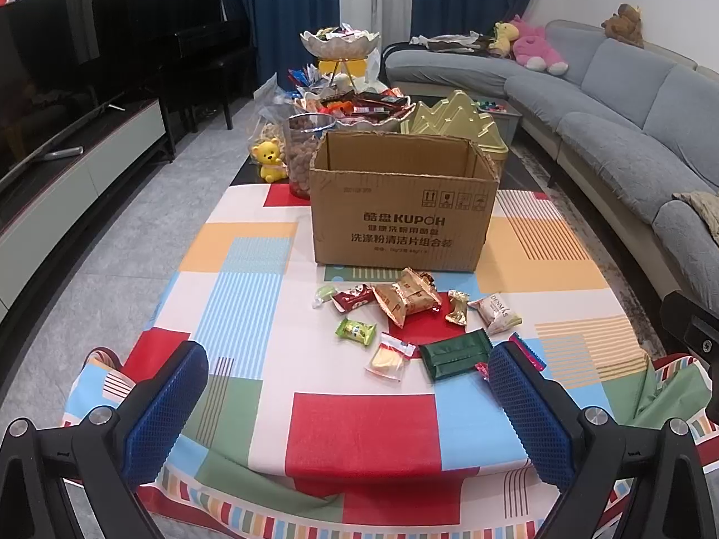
Operator: Is the cardboard box at (394, 200) less broad than 91 mm?
(A) No
(B) Yes
Robot: (A) No
Operator: When the cardboard box at (394, 200) is moved to the dark green packet, is the motion up or down in the image?
(A) down
(B) up
Robot: (A) down
